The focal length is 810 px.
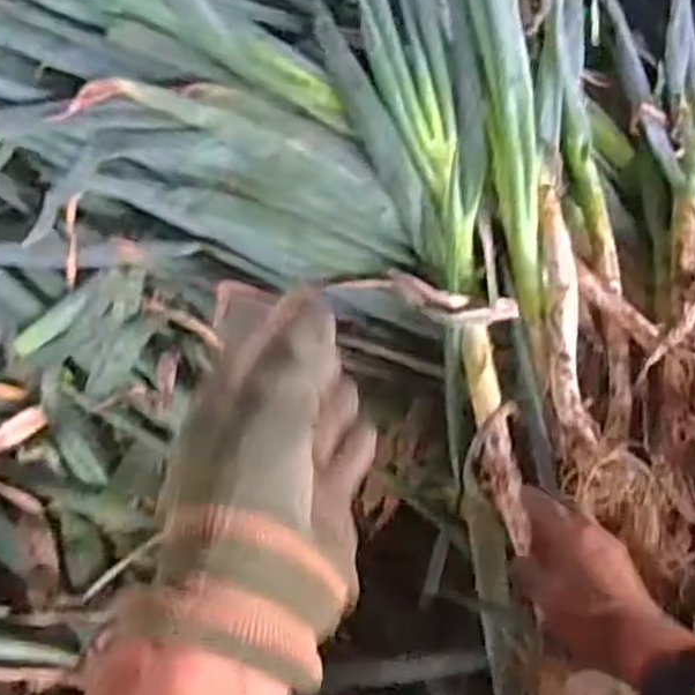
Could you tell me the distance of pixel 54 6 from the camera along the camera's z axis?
807 millimetres

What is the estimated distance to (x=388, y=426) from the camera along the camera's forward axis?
720 millimetres

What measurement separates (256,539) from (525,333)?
17.79 inches

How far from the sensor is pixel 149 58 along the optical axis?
77.2cm

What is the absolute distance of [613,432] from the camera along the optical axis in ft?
2.139

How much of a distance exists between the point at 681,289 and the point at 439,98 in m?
0.273

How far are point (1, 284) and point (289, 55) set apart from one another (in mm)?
402

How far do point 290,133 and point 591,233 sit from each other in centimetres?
28.6

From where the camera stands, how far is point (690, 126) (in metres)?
0.799

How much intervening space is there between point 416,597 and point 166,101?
1.558ft

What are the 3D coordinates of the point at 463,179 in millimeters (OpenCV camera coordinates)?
(105, -146, 701)

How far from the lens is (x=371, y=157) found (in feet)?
2.315

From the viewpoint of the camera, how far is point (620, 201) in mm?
765

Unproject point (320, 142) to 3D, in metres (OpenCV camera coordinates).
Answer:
(-0.018, -0.175, 0.705)

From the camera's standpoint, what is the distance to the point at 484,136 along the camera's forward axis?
70.9cm

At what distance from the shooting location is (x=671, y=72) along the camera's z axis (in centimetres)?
86.2

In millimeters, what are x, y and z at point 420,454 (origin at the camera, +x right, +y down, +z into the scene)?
(69, 95, 708)

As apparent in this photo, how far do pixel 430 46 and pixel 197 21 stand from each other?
0.206 metres
